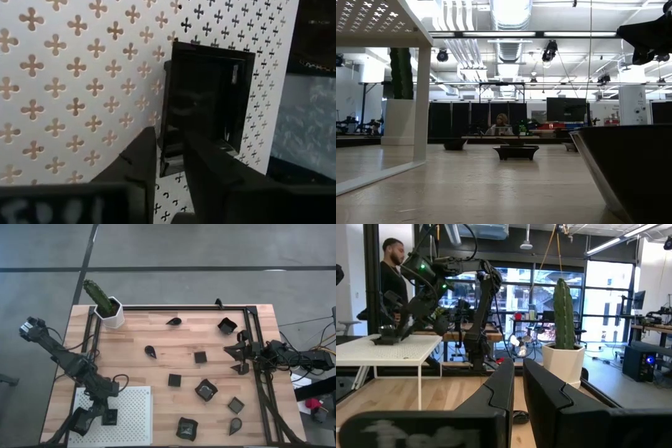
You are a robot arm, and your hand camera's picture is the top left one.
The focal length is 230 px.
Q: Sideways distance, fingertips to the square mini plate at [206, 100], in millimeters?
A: Around 21 millimeters right.
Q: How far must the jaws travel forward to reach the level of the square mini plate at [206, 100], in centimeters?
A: Something like 2.6 centimeters.
